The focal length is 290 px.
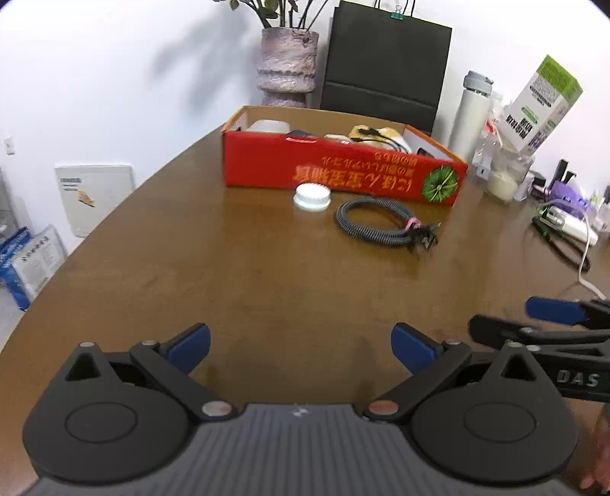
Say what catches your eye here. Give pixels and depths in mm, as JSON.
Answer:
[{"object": "vase", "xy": [288, 64], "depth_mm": 481}, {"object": "worktop", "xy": [266, 275], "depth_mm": 221}]

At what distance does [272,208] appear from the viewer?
30.4 centimetres

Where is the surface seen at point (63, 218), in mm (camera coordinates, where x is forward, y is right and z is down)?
(906, -1028, -157)

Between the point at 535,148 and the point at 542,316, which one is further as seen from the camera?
the point at 535,148

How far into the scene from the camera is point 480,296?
227mm

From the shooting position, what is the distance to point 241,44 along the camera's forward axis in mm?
554

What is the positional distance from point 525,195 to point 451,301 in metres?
0.524

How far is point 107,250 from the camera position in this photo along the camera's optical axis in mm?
220

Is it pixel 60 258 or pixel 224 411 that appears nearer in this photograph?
pixel 224 411

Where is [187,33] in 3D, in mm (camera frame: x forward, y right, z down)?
(527, -296, -575)

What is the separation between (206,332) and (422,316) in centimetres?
15.7

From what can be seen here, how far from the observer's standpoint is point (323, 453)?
4.6cm

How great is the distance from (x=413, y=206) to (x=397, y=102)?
1.032 feet

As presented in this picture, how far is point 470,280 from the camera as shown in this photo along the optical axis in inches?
9.64

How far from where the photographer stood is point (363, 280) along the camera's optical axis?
228mm

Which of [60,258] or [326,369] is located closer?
[326,369]

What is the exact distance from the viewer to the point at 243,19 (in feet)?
1.676

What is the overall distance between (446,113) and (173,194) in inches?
26.79
